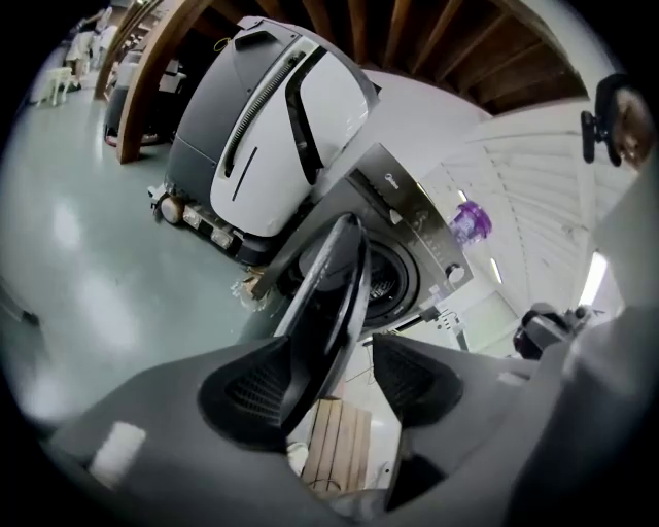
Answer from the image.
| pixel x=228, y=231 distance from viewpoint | 0.682 meters |
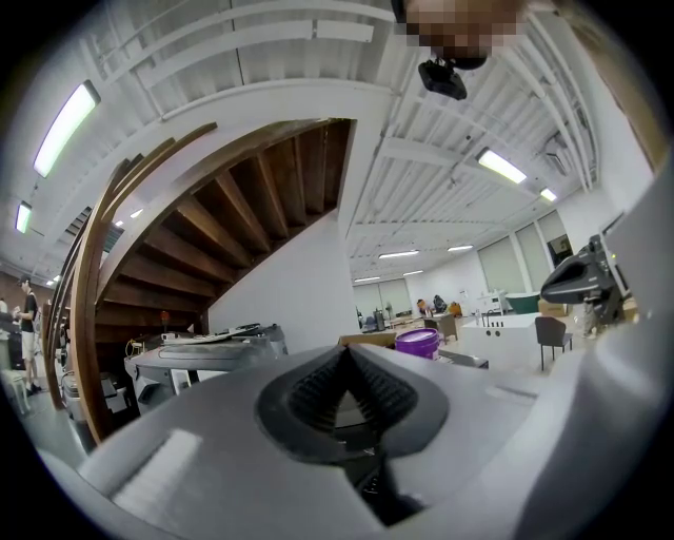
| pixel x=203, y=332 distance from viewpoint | 1.443 meters |
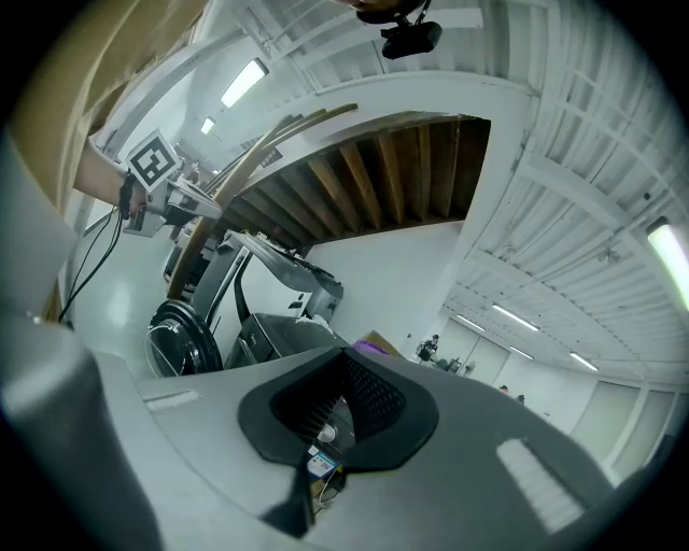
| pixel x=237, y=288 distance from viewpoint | 0.816 meters |
